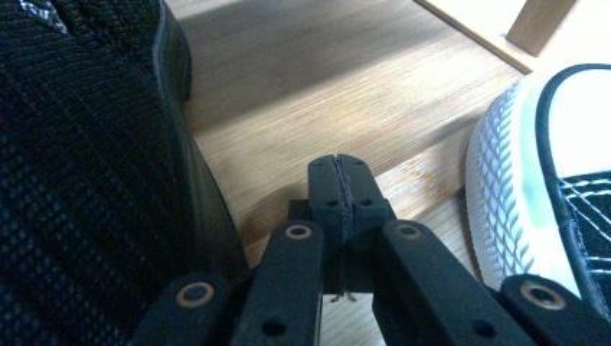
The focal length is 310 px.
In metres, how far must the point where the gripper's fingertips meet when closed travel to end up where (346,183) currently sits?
0.028

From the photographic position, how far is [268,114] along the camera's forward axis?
0.471ft

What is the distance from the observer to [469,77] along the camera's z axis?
0.510ft

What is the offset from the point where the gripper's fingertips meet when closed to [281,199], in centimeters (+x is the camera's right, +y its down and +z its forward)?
(-1.9, 0.4, 0.7)

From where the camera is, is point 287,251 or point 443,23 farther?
point 443,23

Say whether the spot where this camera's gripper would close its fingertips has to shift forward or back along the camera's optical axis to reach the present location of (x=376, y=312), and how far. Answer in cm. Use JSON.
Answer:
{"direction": "back", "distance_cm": 3.6}

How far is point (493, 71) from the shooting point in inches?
6.19

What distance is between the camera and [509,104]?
9.9 cm

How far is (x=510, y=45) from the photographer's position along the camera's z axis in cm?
16.2

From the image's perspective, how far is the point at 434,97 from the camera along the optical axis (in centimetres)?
14.8

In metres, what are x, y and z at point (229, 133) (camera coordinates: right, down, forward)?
(-0.033, -0.017, 0.138)

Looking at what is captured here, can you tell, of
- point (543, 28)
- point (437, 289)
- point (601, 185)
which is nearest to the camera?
point (437, 289)

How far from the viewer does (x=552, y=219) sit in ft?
0.255

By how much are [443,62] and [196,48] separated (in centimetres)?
13.3

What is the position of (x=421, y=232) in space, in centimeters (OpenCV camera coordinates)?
(2.6, 1.3, 6.9)

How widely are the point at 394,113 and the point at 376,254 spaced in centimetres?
8.7

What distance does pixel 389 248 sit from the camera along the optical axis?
66mm

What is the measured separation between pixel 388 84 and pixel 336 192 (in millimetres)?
93

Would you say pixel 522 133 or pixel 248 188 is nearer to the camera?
pixel 522 133

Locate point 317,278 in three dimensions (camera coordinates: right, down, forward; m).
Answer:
(0.002, 0.019, 0.056)

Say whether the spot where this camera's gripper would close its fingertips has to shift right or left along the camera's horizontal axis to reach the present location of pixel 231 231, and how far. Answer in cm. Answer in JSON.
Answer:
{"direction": "left", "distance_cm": 3.2}

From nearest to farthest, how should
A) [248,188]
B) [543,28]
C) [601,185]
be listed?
[601,185] < [248,188] < [543,28]

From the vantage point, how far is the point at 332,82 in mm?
155

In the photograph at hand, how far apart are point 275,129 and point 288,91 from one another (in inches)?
0.96

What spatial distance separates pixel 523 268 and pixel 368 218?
4.5 cm

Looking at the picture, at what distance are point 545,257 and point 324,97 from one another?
0.105m

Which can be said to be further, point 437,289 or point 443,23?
point 443,23
